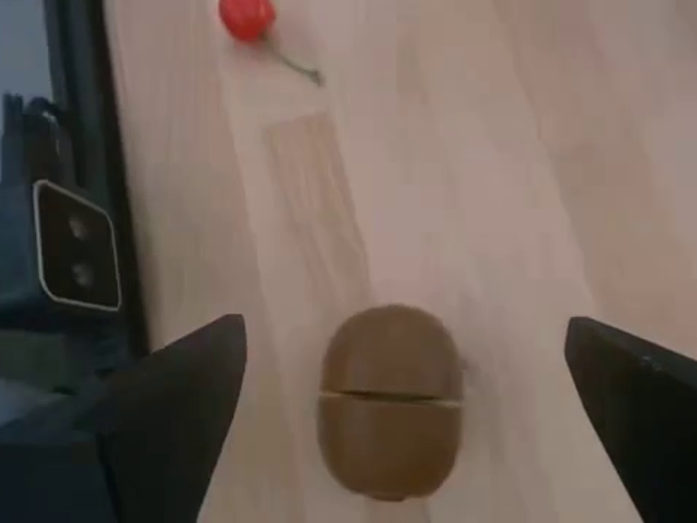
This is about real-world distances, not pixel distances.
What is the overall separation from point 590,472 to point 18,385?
0.24 meters

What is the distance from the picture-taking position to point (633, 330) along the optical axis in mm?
202

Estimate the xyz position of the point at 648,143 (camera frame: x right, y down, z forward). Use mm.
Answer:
(149, -59, 225)

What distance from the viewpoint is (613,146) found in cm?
22.6

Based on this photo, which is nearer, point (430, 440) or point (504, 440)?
point (430, 440)

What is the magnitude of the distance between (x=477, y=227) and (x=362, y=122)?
0.07 metres

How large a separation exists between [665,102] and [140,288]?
0.27m

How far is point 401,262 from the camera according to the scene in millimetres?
217

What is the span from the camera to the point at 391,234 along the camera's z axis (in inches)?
8.67

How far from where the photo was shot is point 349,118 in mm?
225

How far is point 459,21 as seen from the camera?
0.764 feet

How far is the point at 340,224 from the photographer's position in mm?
222

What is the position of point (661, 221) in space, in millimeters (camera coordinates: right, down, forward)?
(149, -19, 215)

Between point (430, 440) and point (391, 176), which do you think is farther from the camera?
point (391, 176)

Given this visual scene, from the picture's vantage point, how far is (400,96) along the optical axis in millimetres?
227

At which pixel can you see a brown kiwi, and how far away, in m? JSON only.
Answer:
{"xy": [391, 400], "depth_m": 0.160}

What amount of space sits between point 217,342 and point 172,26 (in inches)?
8.21
